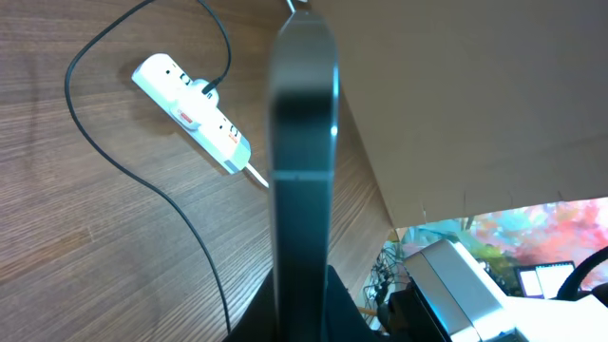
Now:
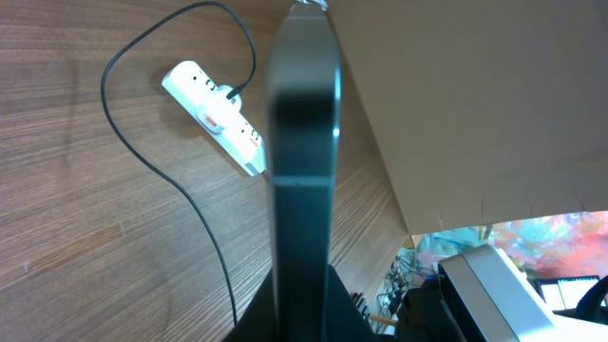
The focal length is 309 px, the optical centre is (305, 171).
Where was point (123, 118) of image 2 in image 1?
[89, 115]
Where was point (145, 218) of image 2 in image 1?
[117, 222]
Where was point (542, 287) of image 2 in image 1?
[521, 274]
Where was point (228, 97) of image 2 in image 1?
[204, 92]
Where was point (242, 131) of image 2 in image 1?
[220, 127]
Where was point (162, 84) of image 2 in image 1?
[133, 78]
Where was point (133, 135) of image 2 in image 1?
[101, 133]
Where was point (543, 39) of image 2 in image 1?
[522, 31]
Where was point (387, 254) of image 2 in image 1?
[372, 247]
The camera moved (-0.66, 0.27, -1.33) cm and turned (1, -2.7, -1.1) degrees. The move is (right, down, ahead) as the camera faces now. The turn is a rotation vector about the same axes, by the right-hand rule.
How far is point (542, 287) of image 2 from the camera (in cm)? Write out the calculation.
In image 1: (521, 274)
Lens distortion: small
With the camera's turn undone = (521, 274) rotated by (-1, 2.7, 1.1) degrees = (543, 288)
Parallax in x = 543 - 542 = 1 px, too small to triangulate
Estimated depth ~ 198.9 cm
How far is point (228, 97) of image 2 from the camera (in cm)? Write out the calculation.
In image 1: (204, 92)
Lens distortion: small
With the camera's turn undone = (204, 92) rotated by (-1, 2.7, 1.1) degrees = (222, 97)
Parallax in x = 222 - 228 = -6 px, too small to triangulate
Estimated depth ~ 45.1 cm
